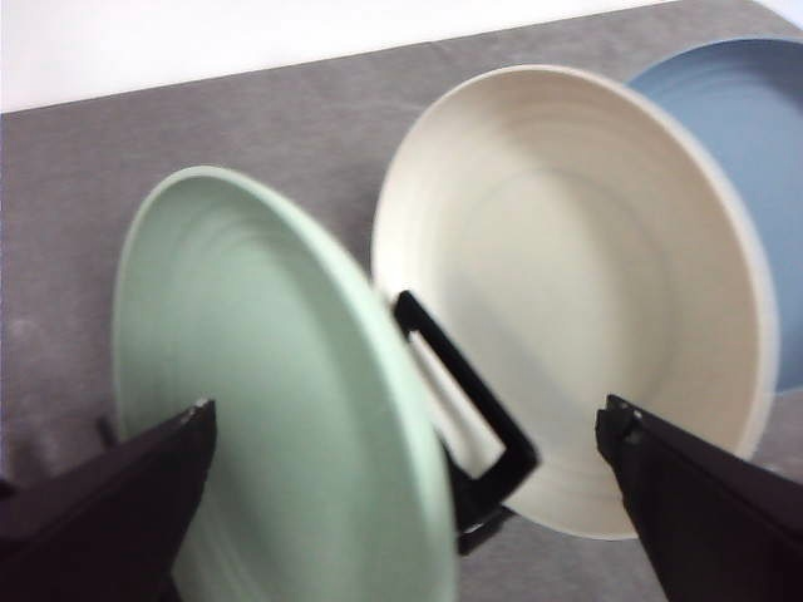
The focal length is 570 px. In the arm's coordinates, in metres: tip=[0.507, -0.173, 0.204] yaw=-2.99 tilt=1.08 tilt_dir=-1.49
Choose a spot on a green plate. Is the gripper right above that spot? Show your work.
Green plate: at (262, 389)
Spot straight below the gripper: (402, 449)
Error right in the picture ≈ -0.046 m
Error up in the picture ≈ 0.051 m
Picture right, in the arm's axes = (cos(yaw), sin(yaw)) = (cos(-2.99), sin(-2.99)) = (-0.989, -0.151)
Picture up, in the arm's axes = (-sin(yaw), cos(yaw)) = (0.151, -0.989)
Move = error right · picture right + error up · picture up = -0.046 · (-0.989, -0.151) + 0.051 · (0.151, -0.989) = (0.053, -0.043) m
New position = tip + move = (0.507, -0.173) + (0.053, -0.043) = (0.560, -0.216) m
Distance to move = √(0.053² + (-0.043)²) = 0.068 m
Lined up (within 0.02 m)? 0.068 ≥ 0.02, so no
